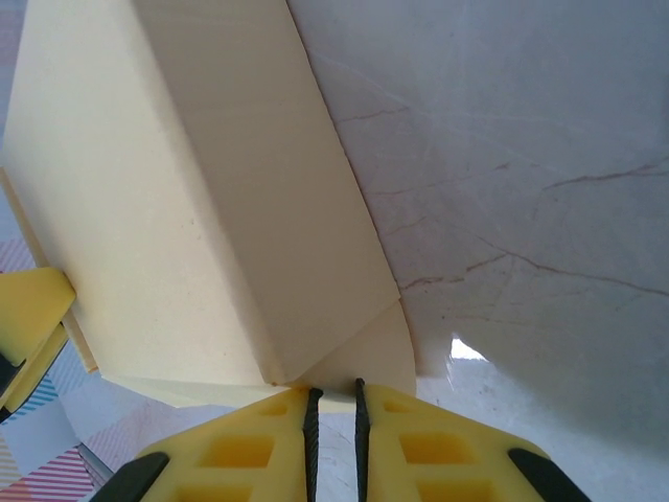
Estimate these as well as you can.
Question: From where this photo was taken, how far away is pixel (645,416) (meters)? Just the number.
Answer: 0.075

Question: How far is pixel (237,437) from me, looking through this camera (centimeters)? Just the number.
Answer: 7.0

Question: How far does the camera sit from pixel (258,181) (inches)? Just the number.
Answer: 3.3

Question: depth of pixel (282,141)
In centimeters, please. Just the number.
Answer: 8.9

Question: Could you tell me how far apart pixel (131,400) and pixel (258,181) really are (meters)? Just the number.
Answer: 0.313

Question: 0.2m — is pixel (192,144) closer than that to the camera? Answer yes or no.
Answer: yes

